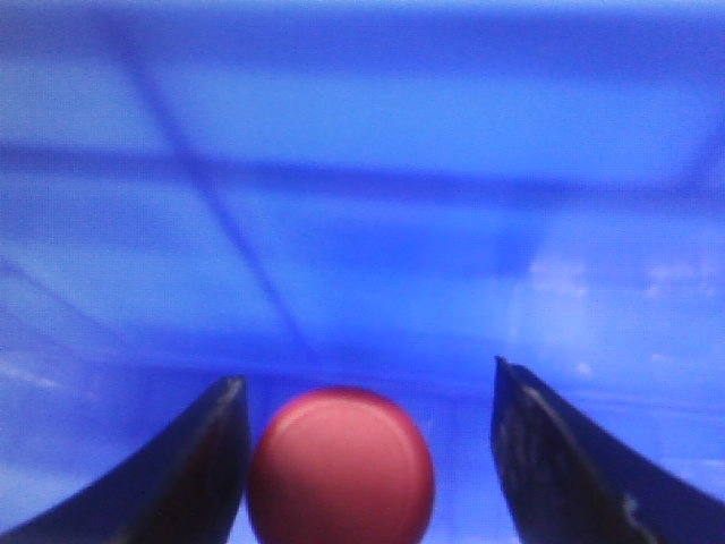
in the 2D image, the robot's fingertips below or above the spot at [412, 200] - below
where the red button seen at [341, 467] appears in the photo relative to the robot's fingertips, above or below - below
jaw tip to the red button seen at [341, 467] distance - 13 mm
